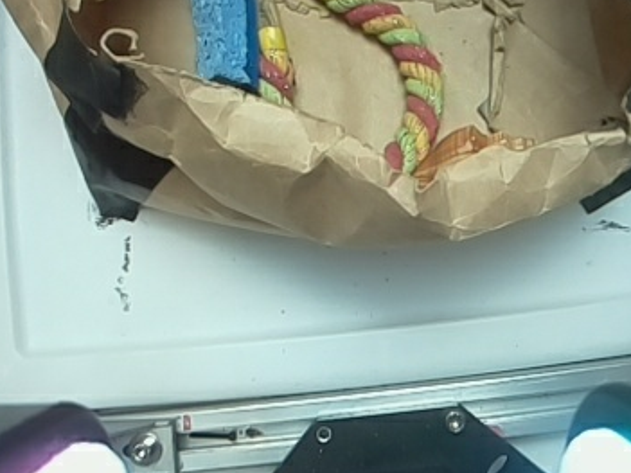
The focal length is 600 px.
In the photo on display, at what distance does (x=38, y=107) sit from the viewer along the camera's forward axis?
11.91 inches

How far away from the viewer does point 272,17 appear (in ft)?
0.94

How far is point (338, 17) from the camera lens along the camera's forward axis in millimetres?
287

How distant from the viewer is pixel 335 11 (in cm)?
28.6

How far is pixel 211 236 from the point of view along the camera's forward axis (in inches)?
11.61

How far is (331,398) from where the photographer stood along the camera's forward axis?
288 mm

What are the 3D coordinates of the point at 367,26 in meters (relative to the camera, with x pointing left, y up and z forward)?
(-0.025, 0.101, 0.283)

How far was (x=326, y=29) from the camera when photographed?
287 millimetres

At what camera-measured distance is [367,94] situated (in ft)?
0.94

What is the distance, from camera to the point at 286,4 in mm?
288
